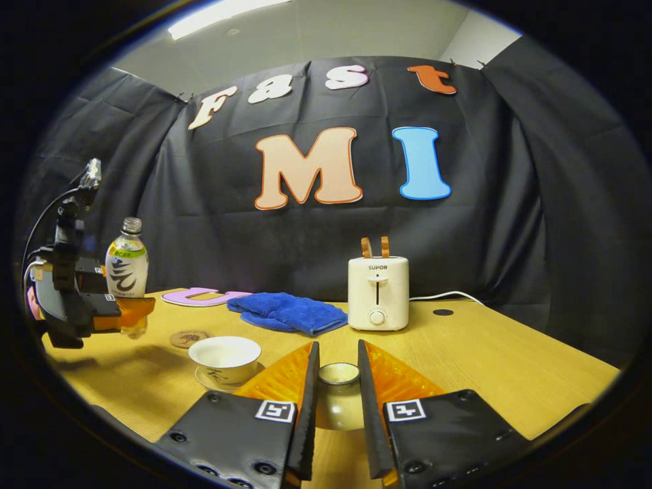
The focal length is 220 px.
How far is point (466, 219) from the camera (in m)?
0.608
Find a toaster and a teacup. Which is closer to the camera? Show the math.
Toaster: at (377, 280), depth ~ 41.4 cm
Teacup: at (223, 355), depth ~ 21.7 cm
Compare the depths: 21.7 < 41.4
Closer: teacup
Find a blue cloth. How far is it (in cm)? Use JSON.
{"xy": [281, 311], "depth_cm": 50.5}
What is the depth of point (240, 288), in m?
0.825
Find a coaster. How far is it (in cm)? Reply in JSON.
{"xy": [185, 337], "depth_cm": 32.4}
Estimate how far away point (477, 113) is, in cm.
56.7
